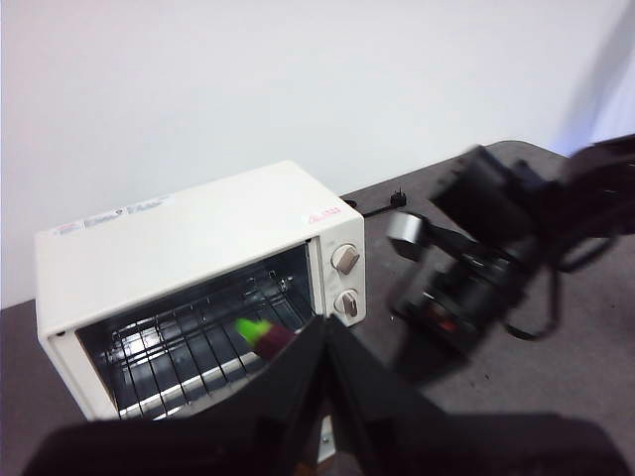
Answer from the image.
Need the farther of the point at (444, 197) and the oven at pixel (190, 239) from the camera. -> the oven at pixel (190, 239)
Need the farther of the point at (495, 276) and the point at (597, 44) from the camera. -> the point at (597, 44)
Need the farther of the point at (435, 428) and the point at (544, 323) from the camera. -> the point at (544, 323)
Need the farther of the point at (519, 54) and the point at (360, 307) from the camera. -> the point at (519, 54)
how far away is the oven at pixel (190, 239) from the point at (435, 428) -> about 50.2 cm
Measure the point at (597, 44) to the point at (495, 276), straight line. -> about 116.4 cm
